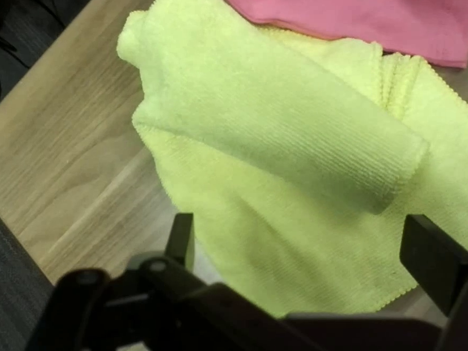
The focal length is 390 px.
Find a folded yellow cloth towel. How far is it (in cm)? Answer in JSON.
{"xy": [294, 139], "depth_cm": 18.1}
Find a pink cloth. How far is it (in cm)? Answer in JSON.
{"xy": [367, 13], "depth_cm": 21.7}
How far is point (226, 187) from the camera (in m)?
0.221
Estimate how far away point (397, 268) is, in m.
0.198
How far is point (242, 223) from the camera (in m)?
0.216
